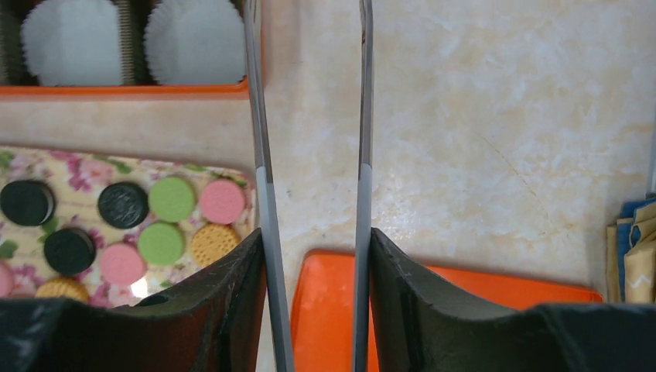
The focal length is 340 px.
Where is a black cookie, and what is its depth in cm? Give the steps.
Location: (124, 198)
Edge pixels: (97, 205), (148, 205)
Size in the image = 148 - 97 = 51 px
Real size ~ 4.9 cm
Distance = focal length * real size / size in the image = 340 * 4.9 / 51 = 32.7 cm
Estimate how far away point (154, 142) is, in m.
0.33
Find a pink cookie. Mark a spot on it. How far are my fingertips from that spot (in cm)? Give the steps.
Where the fingertips would meet: pixel (319, 234), depth ~ 14.9 cm
Pink cookie: pixel (222, 201), depth ~ 33.0 cm
Ahead = object depth - fingertip depth = 33.0 - 14.9 = 18.1 cm
Right of the fingertips ~ -10.1 cm
Down from the fingertips ~ -0.7 cm
Straight-line distance = sqrt(ahead**2 + right**2 + down**2) = sqrt(18.1**2 + (-10.1)**2 + (-0.7)**2) = 20.7 cm
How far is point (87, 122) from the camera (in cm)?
32.8
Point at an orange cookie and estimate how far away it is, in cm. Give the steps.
Location: (215, 240)
Edge pixels: (192, 255), (232, 229)
Size in the image = sqrt((232 - 192)**2 + (255 - 229)**2) = 48 px
Real size ~ 4.8 cm
Distance = focal length * real size / size in the image = 340 * 4.8 / 48 = 34.0 cm
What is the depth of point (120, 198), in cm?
32.1
